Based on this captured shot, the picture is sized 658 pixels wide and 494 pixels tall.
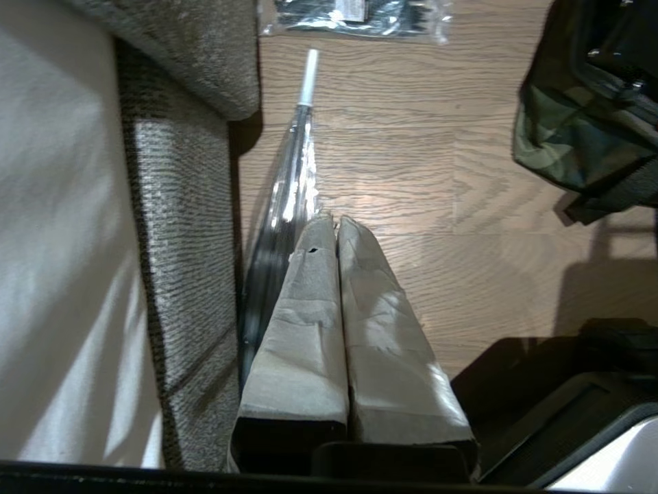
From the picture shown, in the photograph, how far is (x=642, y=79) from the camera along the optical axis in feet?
1.371

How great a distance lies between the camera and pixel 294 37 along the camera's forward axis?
21.26 inches

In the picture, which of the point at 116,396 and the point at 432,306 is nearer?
the point at 116,396

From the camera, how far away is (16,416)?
12.8 cm

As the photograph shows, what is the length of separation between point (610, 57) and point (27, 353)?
0.485m

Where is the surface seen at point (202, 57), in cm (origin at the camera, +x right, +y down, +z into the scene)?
(-7.1, -10.5, 24.4)

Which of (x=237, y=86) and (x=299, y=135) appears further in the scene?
(x=299, y=135)

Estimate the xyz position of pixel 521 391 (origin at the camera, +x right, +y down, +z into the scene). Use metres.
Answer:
(0.240, 0.183, 0.583)

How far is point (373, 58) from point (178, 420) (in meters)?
0.458

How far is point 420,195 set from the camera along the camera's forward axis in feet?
1.839

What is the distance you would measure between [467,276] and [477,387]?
0.470 feet

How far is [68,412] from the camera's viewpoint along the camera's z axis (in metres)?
0.156

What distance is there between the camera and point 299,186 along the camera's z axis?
1.745ft

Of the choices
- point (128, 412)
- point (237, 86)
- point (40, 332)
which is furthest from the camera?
point (237, 86)

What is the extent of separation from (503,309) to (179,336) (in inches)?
17.08

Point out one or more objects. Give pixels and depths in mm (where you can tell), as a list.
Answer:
- grey sofa (182,206): 275 mm
- clear plastic sleeve (285,206)

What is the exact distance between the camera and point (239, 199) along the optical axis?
21.75 inches

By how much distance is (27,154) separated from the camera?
0.459 ft
